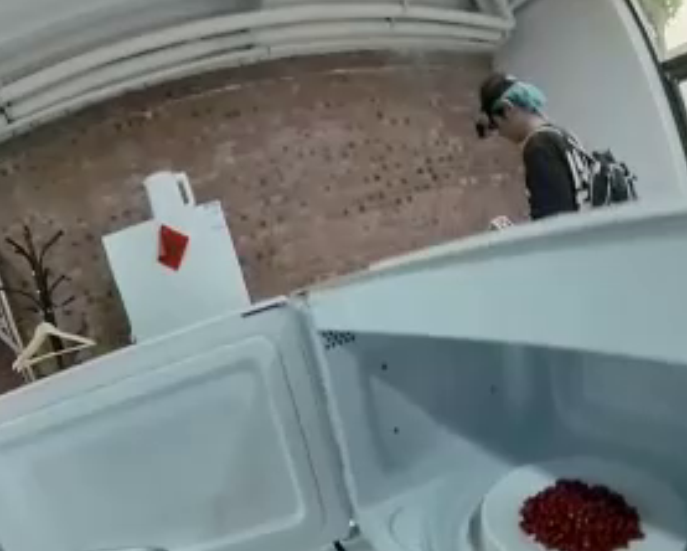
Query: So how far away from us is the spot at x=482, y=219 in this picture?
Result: 2501mm
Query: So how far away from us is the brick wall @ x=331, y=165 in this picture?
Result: 2177mm
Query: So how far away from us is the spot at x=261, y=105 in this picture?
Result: 2093mm
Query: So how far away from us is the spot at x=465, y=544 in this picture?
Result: 219mm
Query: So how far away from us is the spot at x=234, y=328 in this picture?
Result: 259mm
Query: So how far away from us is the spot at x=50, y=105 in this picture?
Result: 1516mm
